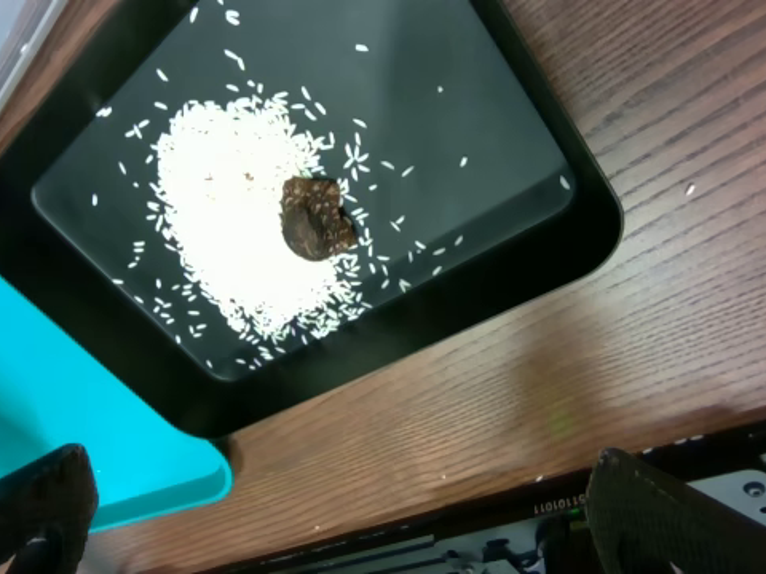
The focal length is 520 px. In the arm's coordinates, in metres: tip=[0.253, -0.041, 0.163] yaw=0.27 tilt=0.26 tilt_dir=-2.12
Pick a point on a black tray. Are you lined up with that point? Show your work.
Black tray: pixel (532, 217)
Where the gripper would land: (414, 151)
Offset right in the image ≈ 0.058 m
Offset up in the image ≈ -0.027 m
Image right, in the arm's axes = (cos(yaw), sin(yaw)) = (cos(0.27), sin(0.27)) = (0.964, 0.267)
Image up, in the arm's axes = (-sin(yaw), cos(yaw)) = (-0.267, 0.964)
Move = offset right × image right + offset up × image up = 0.058 × (0.964, 0.267) + (-0.027) × (-0.267, 0.964) = (0.063, -0.011) m
Target = tip + move = (0.253, -0.041) + (0.063, -0.011) = (0.316, -0.052) m
Distance to move = √(0.063² + (-0.011)²) = 0.064 m
Lined up (within 0.02 m)? 0.064 ≥ 0.02, so no
